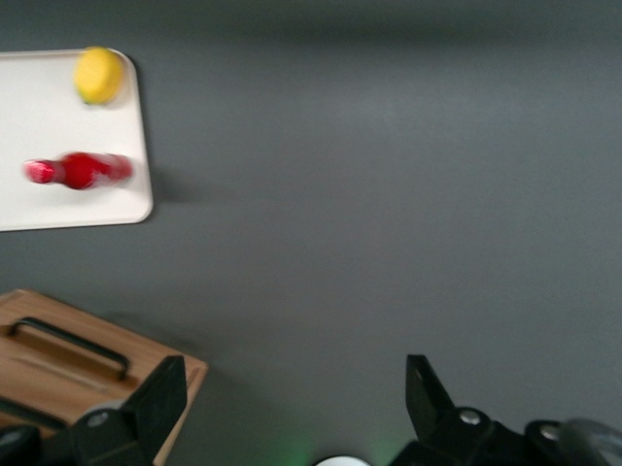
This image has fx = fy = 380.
Where along the depth axis is the spot at (330,192), counting from the camera?
(a) 93 cm (b) 27 cm (c) 62 cm (d) 41 cm
-> c
Distance between the spot at (369,195) and the tray near (58,199) please
(a) 31 cm (b) 50 cm (c) 81 cm (d) 132 cm
-> b
How far apart, point to point, are the spot at (524,75) and the spot at (35,317)?
(a) 40 cm (b) 81 cm
-> b
Which of the tray near (58,199) or the spot at (35,317) is the shorter distance from the camera?
(a) the spot at (35,317) (b) the tray near (58,199)
-> a
Straight-line distance, the spot at (162,63) to the spot at (330,192)?
(a) 16 cm (b) 32 cm
-> b
distance from camera to the spot at (369,195)?
(a) 39 cm (b) 62 cm
-> b
is the spot at (162,63) further away than 100 cm from cam
(a) Yes (b) No
-> b
